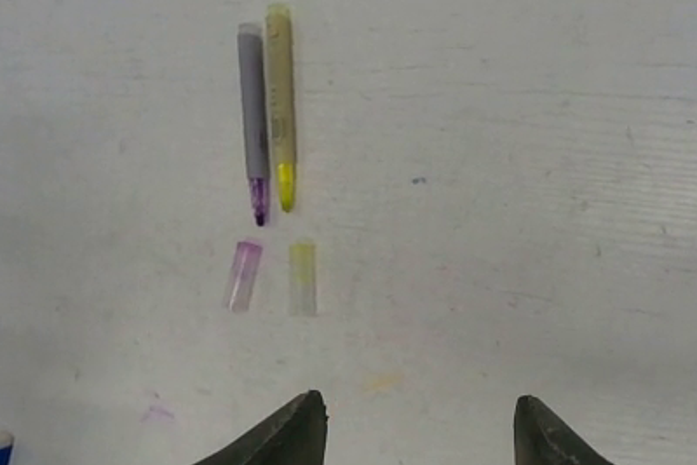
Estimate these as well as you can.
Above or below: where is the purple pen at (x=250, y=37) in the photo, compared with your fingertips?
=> above
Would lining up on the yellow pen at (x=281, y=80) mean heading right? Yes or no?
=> no
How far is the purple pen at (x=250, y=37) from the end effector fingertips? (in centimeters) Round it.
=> 29 centimeters
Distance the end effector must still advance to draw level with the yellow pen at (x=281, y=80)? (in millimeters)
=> 244 millimeters
